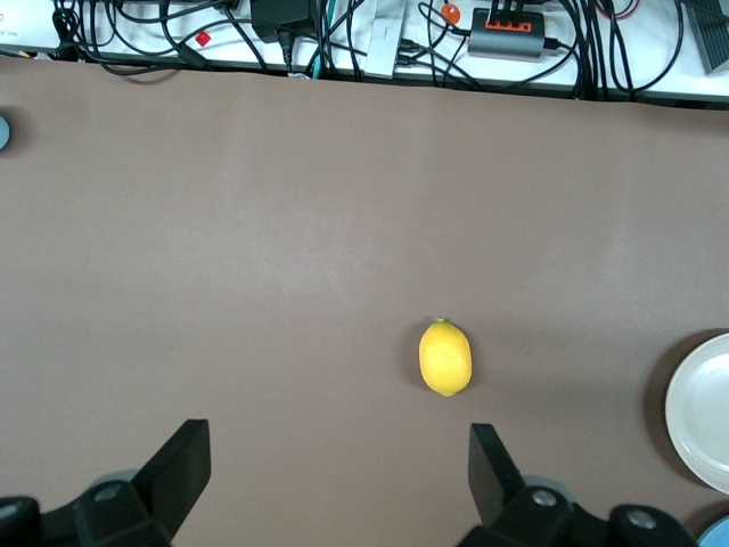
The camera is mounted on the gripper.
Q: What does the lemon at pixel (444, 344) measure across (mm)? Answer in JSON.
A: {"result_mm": 60}
